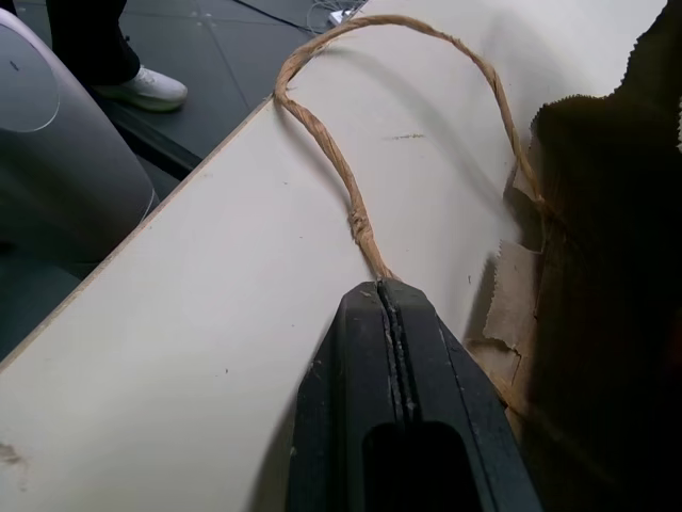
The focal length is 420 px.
does the spot at pixel 465,270 exceed 9.2 inches in distance from the camera
no
does the spot at pixel 553,346 exceed 2 inches in distance from the camera
yes
does the spot at pixel 601,467 exceed 2 inches in distance from the camera
yes
does the spot at pixel 449,364 exceed 1 inch in distance from the camera
yes
does the spot at pixel 404,114 exceed 10 inches in distance from the camera
no
does the spot at pixel 581,238 exceed 10 inches in distance from the camera
no
From the camera's point of view, is the spot at pixel 41,364 more than 2 inches away?
yes
What is the true 3D distance from the spot at pixel 465,270 to the spot at pixel 553,346, in inches? Digits only.
1.2
